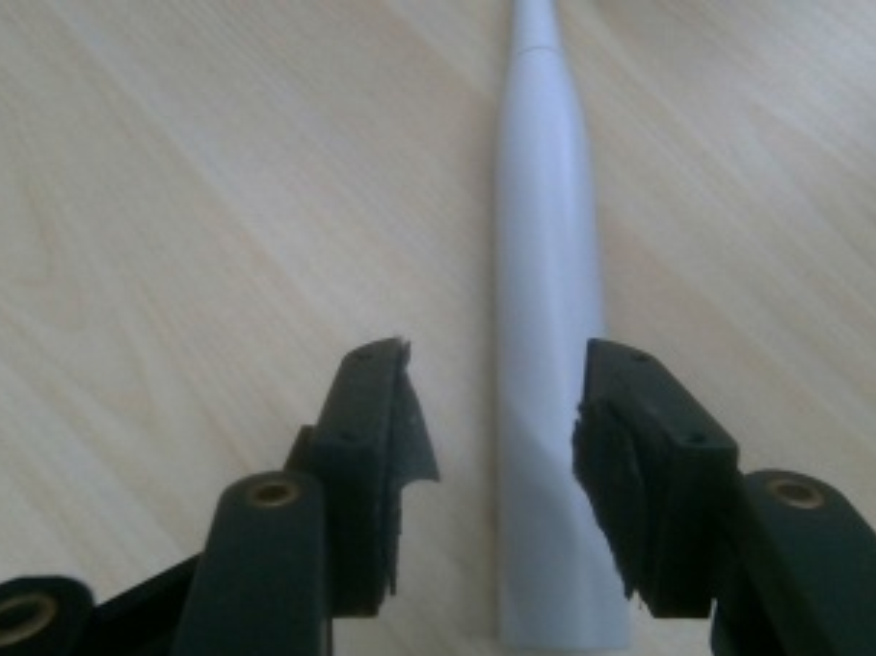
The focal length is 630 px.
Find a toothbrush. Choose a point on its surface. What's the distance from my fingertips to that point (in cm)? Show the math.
Where the fingertips would meet: at (485, 383), depth ≈ 11.2 cm
Toothbrush: at (562, 596), depth ≈ 13.3 cm
Ahead = object depth − fingertip depth = 13.3 − 11.2 = 2.1 cm
Right of the fingertips ≈ 1.8 cm
Down from the fingertips ≈ 4.7 cm
Straight-line distance = √(ahead² + right² + down²) = √(2.1² + 1.8² + 4.7²) = 5.5 cm
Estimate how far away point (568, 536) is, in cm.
12.6
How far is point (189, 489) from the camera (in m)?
0.141
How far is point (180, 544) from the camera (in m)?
0.137
